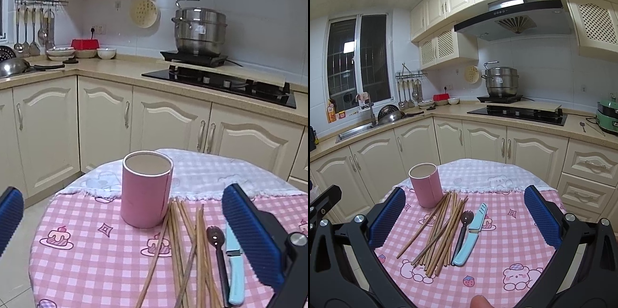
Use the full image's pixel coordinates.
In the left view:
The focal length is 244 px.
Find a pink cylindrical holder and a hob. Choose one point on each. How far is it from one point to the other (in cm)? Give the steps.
Pink cylindrical holder: pixel (146, 193), depth ≈ 35.3 cm
Hob: pixel (222, 84), depth ≈ 101.3 cm
Difference across the image ≈ 49.1 cm
Depth difference = 101.3 - 35.3 = 66.0 cm
Distance = √(difference across the image² + depth difference²) = √(49.1² + 66.0²) = 82.3 cm
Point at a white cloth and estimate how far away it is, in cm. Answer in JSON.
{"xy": [215, 171], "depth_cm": 54.2}
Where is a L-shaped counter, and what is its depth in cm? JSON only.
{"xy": [104, 72], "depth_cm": 128.1}
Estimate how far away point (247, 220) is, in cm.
8.4
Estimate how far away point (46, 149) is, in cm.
136.5
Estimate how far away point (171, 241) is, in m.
0.344
